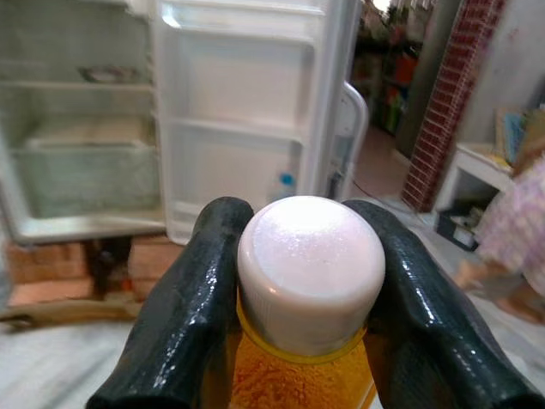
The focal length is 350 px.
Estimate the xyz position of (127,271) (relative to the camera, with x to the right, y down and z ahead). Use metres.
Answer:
(-0.498, 0.228, 1.194)

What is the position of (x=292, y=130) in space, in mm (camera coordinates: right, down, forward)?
(44, -168, 783)

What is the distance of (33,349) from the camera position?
36.74 inches

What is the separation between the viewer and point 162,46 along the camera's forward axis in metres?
0.707

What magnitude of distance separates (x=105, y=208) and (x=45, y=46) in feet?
1.653

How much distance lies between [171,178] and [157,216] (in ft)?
0.899

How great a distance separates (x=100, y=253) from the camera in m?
1.134

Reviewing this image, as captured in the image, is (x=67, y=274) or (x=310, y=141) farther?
(x=67, y=274)

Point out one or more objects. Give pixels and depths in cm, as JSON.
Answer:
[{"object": "orange bottle", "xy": [293, 375], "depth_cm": 8.5}, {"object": "white cap", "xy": [311, 267], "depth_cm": 6.4}]

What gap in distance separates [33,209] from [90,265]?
232 mm

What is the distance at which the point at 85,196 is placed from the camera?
40.76 inches

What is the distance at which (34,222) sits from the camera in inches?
39.68

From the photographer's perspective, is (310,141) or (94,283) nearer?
(310,141)

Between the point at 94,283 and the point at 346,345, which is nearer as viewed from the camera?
the point at 346,345

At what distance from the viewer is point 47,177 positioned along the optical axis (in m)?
0.974

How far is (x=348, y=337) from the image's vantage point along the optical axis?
0.221 ft

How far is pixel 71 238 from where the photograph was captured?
0.998 metres

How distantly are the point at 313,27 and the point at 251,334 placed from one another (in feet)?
2.224
